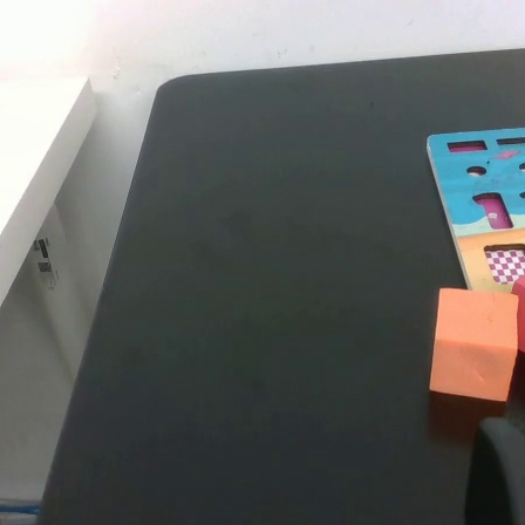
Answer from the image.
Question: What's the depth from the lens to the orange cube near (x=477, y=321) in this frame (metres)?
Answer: Roughly 0.31 m.

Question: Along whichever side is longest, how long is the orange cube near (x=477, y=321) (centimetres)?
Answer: Roughly 5 cm.

